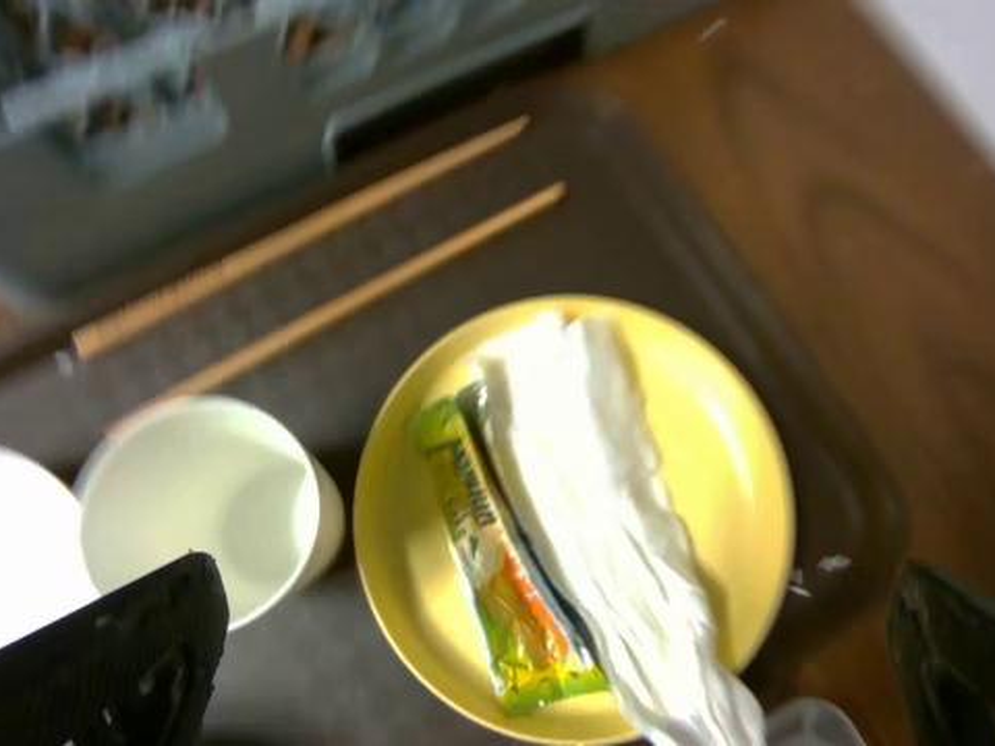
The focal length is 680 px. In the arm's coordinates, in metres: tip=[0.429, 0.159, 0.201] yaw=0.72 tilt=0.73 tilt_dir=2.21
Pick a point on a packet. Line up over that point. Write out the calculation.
Packet: at (542, 664)
Where the gripper would land: (515, 591)
Offset right in the picture ~ 0.011 m
Offset up in the picture ~ -0.028 m
Picture right, in the arm's axes = (cos(yaw), sin(yaw)) = (cos(0.72), sin(0.72)) = (0.752, 0.659)
Picture up, in the arm's axes = (-sin(yaw), cos(yaw)) = (-0.659, 0.752)
Move = offset right * picture right + offset up * picture up = 0.011 * (0.752, 0.659) + (-0.028) * (-0.659, 0.752) = (0.027, -0.014) m
Target = tip + move = (0.429, 0.159) + (0.027, -0.014) = (0.456, 0.145) m
Length of the move = sqrt(0.027**2 + (-0.014)**2) = 0.030 m
Lined up before the move (within 0.02 m)? 0.030 >= 0.02, so no
